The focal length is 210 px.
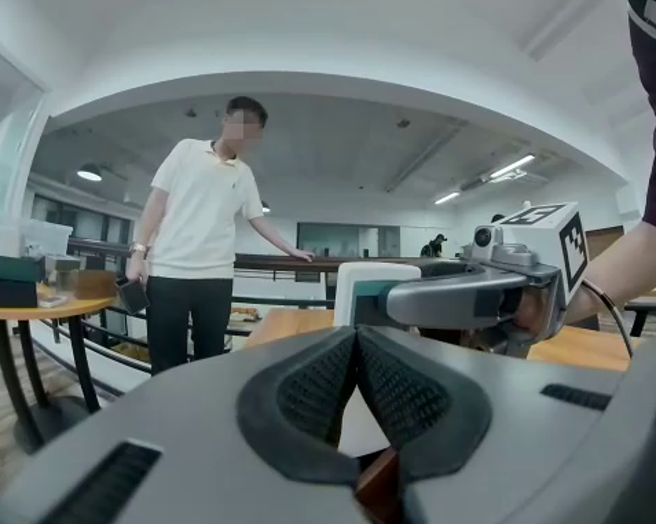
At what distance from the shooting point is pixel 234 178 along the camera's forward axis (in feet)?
2.906

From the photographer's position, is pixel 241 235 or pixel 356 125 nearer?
pixel 356 125

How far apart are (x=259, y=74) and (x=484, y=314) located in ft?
5.738

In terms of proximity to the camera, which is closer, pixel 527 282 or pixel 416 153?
pixel 527 282

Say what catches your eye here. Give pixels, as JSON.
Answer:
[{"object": "container", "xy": [377, 490]}]

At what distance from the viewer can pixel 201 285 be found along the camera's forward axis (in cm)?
83.9

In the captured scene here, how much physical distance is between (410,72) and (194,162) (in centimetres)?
159.9

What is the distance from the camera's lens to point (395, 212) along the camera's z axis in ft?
18.641

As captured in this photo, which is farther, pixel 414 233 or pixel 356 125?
pixel 414 233

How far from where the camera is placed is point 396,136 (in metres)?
3.376

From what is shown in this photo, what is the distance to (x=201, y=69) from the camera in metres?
1.028

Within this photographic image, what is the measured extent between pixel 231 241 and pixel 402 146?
405.9 cm

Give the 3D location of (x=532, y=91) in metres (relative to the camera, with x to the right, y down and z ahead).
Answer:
(2.267, -1.840, 1.151)

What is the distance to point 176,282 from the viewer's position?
2.532 feet

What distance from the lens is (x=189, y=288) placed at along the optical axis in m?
0.810

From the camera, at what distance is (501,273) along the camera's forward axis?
0.133m

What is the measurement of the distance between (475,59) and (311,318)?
258.1 centimetres

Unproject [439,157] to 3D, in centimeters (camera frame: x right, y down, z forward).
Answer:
(253.9, -236.5, 393.8)
